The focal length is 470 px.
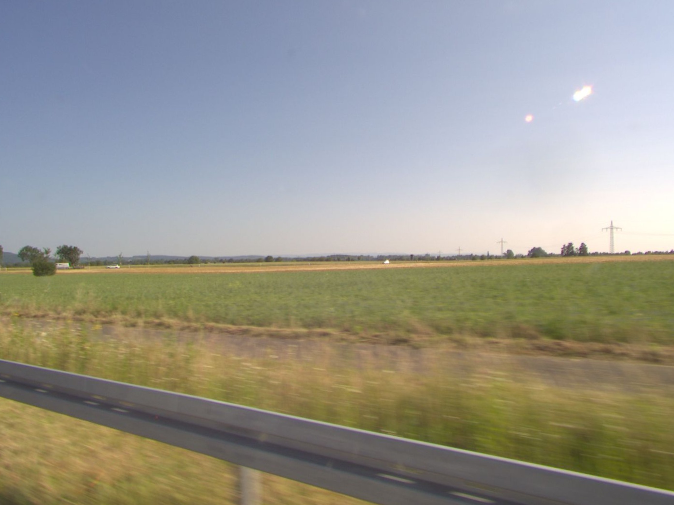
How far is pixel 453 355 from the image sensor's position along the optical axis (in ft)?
27.6

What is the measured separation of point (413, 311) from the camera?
40.5 ft

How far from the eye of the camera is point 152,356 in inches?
245

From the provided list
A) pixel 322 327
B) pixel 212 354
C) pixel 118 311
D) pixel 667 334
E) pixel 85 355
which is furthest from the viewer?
pixel 118 311

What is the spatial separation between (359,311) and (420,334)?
10.3 feet

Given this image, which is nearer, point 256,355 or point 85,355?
point 85,355

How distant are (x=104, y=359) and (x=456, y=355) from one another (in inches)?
224

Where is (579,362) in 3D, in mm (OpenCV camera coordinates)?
(3886, 1707, 7560)

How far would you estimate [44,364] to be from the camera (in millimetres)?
7084

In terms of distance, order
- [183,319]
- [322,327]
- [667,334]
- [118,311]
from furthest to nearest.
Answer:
[118,311], [183,319], [322,327], [667,334]

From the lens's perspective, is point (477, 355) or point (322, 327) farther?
point (322, 327)

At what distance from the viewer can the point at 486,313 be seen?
12.7m

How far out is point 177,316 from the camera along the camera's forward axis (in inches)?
565

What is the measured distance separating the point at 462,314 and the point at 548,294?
682 cm

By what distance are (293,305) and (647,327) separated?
10342 mm

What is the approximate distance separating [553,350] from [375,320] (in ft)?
13.3

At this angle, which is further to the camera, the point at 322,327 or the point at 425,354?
the point at 322,327

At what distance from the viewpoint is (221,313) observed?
46.5 ft

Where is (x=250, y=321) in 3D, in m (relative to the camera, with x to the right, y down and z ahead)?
(-2.42, 1.87, 13.12)

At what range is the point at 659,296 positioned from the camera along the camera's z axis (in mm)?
13899

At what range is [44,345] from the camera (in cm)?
753

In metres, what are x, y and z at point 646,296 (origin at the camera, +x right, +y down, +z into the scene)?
(9.28, 1.28, 14.24)

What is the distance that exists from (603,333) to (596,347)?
680 mm
